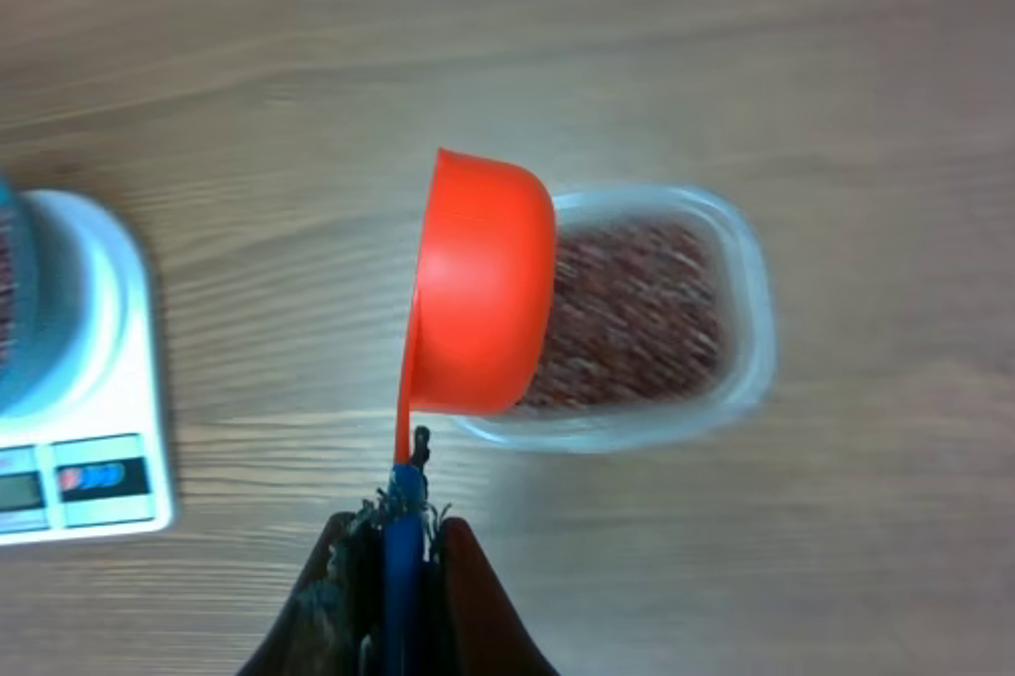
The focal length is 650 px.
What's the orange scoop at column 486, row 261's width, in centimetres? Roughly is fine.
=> 3 cm
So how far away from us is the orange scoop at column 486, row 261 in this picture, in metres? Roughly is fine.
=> 0.13 m
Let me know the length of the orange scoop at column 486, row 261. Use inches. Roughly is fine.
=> 2 in
